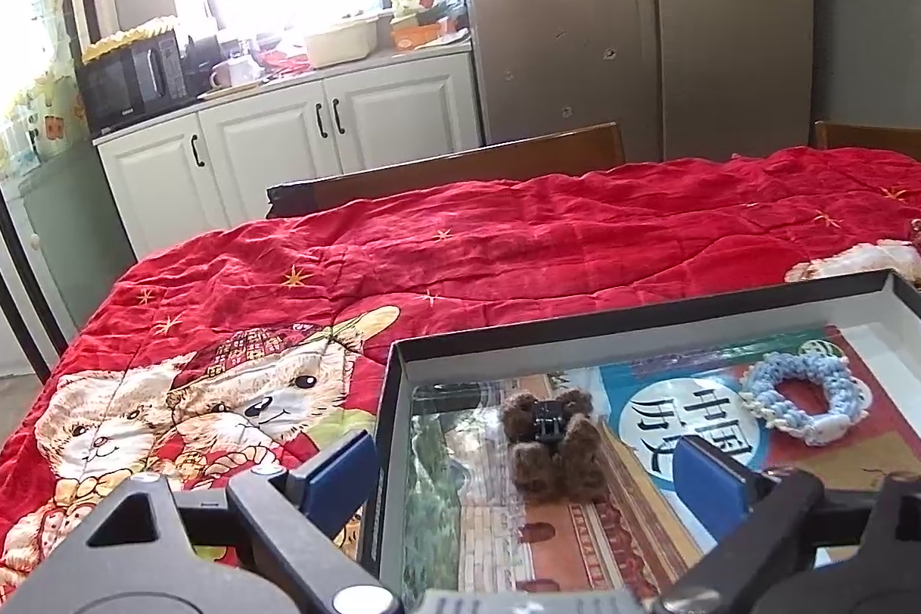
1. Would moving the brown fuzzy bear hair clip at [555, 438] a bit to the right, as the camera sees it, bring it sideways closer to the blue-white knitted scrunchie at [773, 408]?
yes
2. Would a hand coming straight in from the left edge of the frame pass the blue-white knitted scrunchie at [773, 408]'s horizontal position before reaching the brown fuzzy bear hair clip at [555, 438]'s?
no
